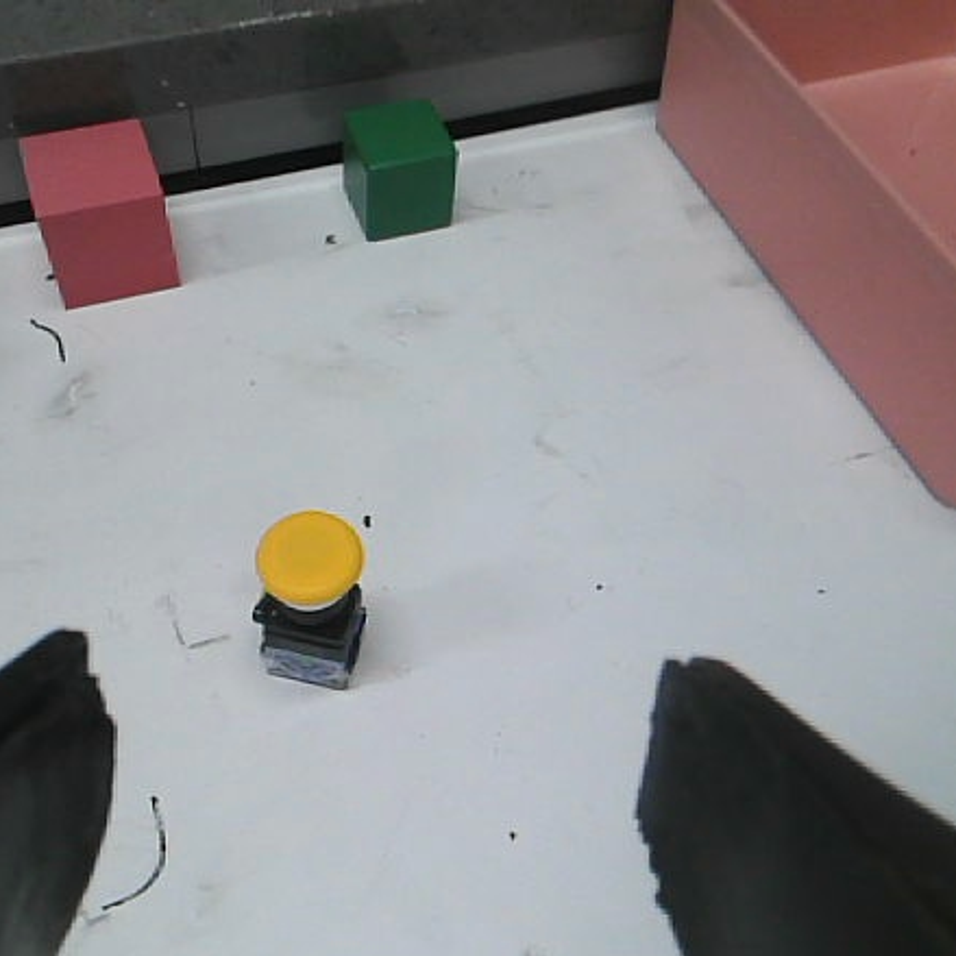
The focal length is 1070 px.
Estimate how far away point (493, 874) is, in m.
0.38
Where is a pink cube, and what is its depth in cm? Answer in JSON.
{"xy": [94, 179], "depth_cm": 50.4}
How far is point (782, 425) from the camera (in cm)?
50.5
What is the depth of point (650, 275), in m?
0.56
